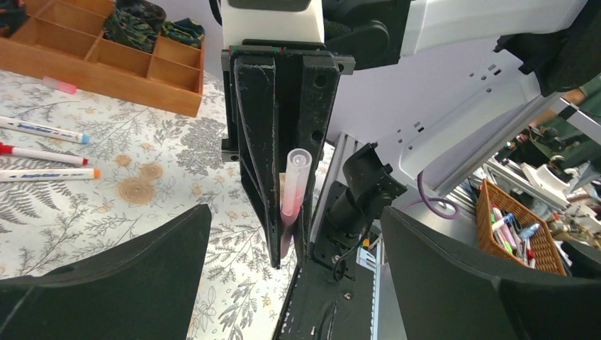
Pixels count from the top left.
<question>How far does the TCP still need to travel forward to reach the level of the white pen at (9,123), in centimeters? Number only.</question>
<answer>20.0</answer>
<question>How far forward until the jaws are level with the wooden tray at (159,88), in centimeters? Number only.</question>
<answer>34.2</answer>
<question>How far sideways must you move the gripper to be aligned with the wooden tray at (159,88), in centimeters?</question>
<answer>left: 23.1</answer>
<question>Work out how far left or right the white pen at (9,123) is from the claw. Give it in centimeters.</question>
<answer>left: 35.4</answer>
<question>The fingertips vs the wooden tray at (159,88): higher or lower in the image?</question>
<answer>lower</answer>
